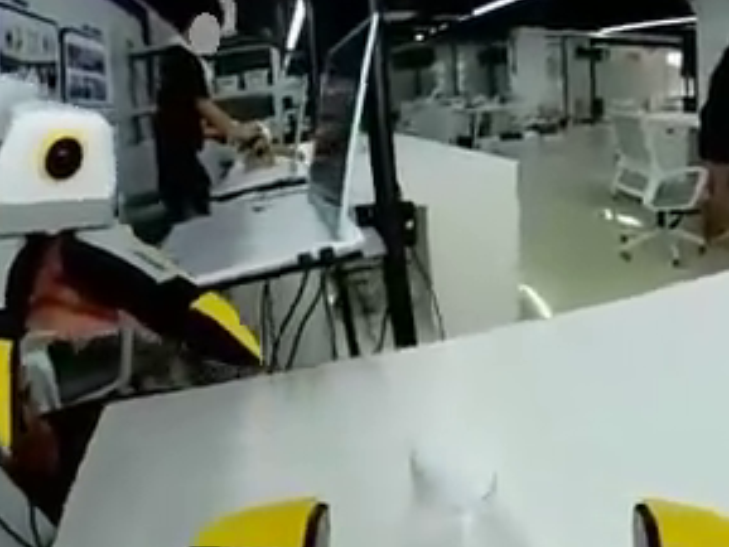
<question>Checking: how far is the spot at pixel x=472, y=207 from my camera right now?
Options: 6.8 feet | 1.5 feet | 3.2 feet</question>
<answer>6.8 feet</answer>
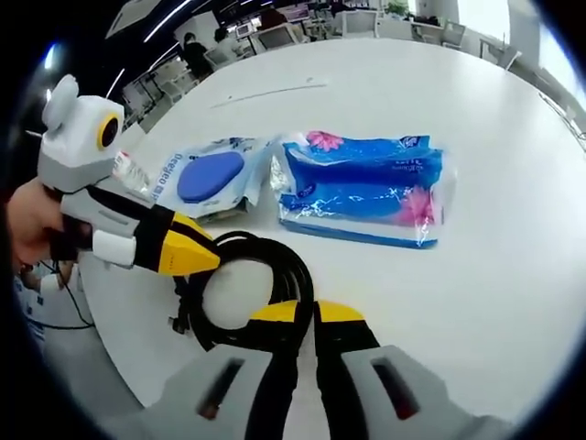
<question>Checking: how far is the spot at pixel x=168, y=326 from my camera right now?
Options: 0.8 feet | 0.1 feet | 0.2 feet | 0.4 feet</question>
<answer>0.4 feet</answer>
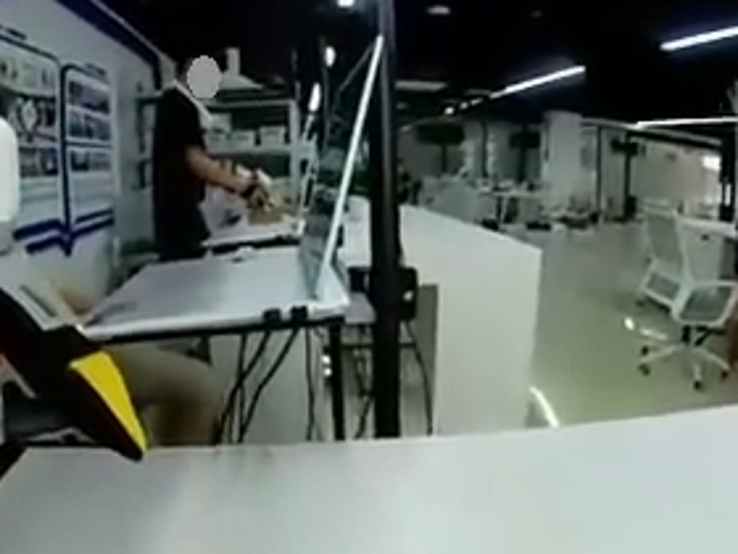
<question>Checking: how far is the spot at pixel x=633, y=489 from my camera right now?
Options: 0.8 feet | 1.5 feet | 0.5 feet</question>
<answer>1.5 feet</answer>
